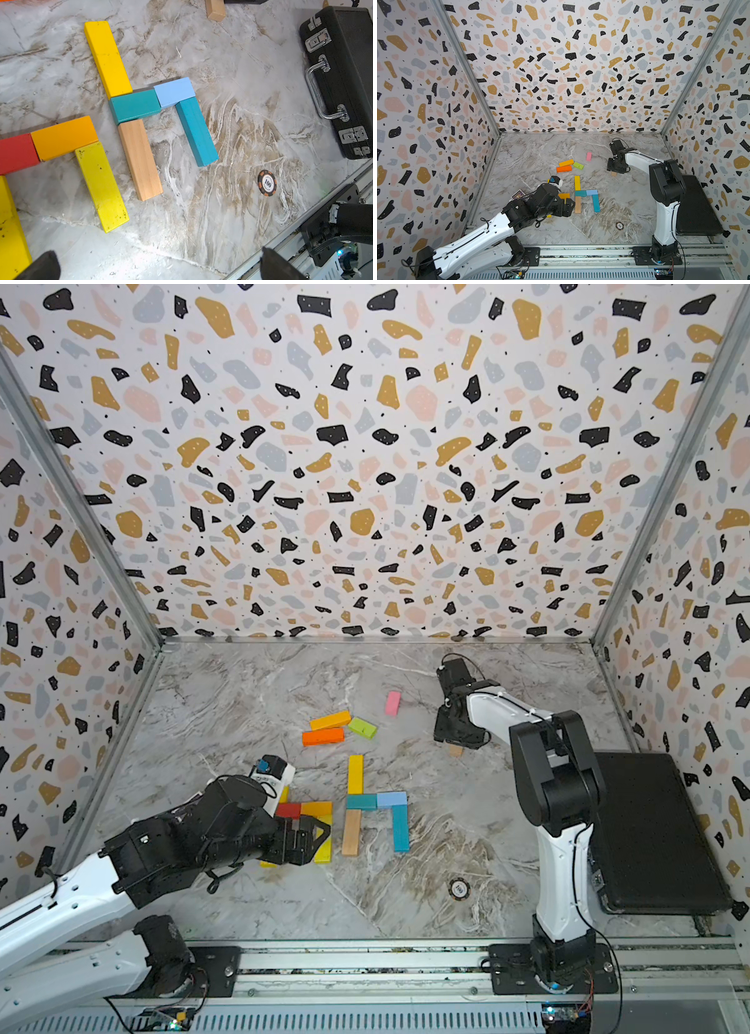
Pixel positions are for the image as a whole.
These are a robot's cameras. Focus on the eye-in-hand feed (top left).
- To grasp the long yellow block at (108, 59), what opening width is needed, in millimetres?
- 32 millimetres
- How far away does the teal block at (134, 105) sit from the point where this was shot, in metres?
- 0.250 metres
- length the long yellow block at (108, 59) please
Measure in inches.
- 3.6 inches
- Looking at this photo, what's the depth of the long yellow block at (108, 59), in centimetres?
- 24.8 centimetres
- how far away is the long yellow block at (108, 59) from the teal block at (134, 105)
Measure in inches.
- 2.4 inches
